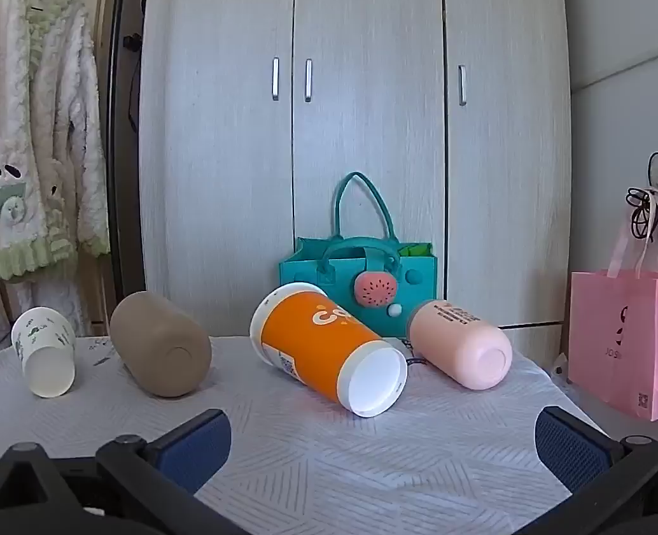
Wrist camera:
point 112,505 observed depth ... 78mm
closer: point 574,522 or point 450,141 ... point 574,522
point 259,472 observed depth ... 281mm
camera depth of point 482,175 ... 1084mm
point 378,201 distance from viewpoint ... 1020mm
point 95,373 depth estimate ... 436mm
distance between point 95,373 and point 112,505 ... 414mm
